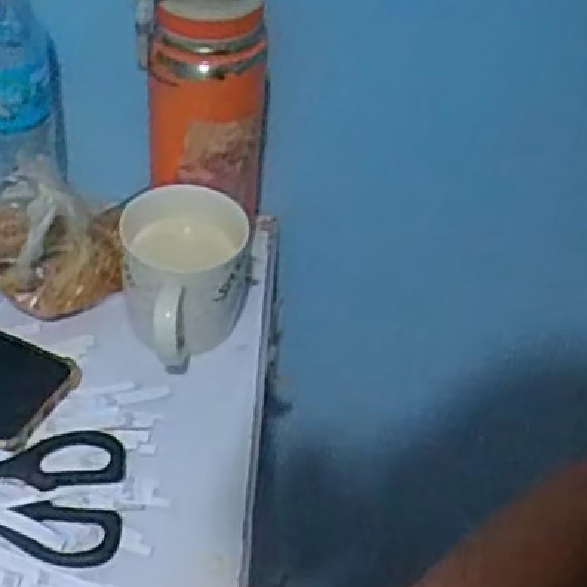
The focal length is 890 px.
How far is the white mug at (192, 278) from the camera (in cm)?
58.5
